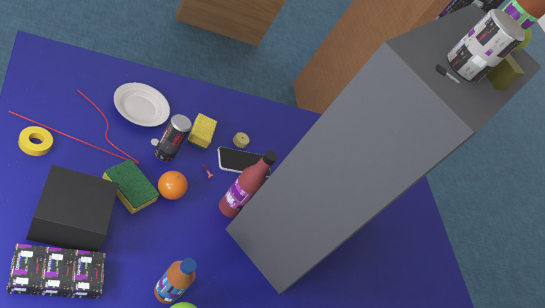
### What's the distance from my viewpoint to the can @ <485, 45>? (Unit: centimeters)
85.4

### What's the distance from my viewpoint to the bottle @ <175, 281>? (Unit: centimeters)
102.0

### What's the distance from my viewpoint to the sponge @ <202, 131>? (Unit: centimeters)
137.9

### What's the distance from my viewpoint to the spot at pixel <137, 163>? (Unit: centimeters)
126.2

